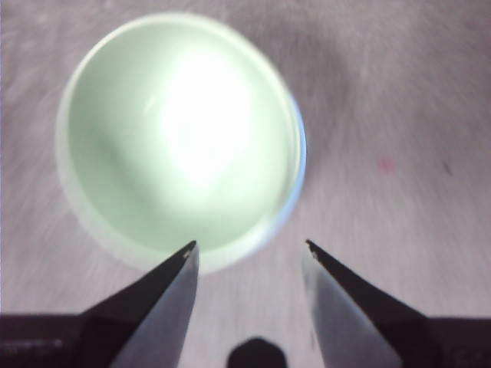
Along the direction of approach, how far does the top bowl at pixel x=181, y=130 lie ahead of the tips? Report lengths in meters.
0.135

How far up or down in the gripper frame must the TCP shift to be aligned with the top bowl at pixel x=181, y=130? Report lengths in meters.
up: 0.017

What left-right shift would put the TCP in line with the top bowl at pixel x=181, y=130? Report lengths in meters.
left: 0.051

